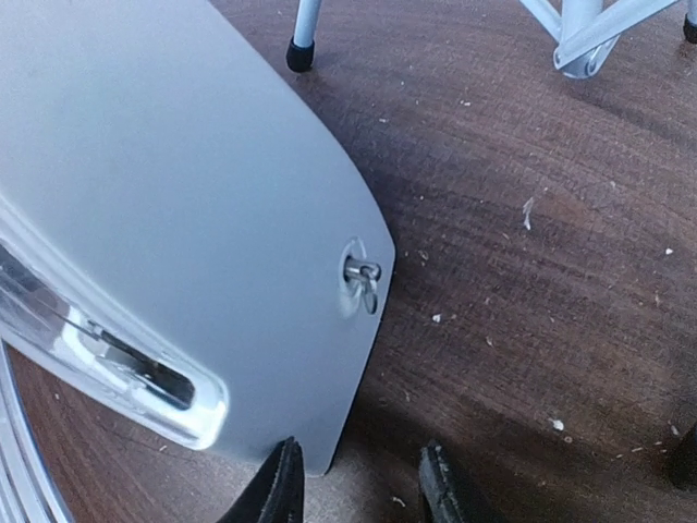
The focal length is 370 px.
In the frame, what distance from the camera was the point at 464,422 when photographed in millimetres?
116

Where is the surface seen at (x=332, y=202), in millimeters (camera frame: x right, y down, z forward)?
(-6, -15, 97)

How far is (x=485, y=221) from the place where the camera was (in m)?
0.15

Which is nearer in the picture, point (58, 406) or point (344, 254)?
point (344, 254)

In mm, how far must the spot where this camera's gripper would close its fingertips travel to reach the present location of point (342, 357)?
31

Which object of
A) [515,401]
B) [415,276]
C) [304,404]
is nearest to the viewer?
[304,404]

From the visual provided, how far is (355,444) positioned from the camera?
0.12 metres

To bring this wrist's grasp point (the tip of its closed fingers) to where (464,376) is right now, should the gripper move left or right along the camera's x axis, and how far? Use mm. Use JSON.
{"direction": "right", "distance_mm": 38}

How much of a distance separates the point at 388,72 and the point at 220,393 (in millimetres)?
221

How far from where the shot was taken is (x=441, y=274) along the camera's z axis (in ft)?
0.48

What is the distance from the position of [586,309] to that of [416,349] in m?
0.07

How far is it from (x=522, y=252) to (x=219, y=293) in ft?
0.40

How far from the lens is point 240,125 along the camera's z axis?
0.222 ft

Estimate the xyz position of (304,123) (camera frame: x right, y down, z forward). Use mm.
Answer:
(-12, -33, 85)

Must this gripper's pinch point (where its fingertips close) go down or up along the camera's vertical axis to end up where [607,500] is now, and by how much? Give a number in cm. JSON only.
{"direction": "down", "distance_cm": 2.8}

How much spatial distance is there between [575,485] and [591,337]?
0.06 metres

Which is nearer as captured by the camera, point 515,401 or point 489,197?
point 515,401

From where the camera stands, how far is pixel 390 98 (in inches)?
8.12

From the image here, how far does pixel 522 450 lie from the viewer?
0.10 metres

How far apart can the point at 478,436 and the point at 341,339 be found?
6.0 cm

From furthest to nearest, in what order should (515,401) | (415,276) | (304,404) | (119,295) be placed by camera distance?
(415,276) → (515,401) → (304,404) → (119,295)

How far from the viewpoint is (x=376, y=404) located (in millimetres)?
127

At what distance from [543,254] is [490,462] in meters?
0.08

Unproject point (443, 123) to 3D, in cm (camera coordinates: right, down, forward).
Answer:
(4.8, -7.2, 18.5)

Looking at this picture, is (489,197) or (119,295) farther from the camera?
(489,197)

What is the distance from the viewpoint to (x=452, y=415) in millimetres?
118

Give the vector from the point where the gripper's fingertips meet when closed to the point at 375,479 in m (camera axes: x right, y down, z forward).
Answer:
(0.006, 0.023, 0.021)
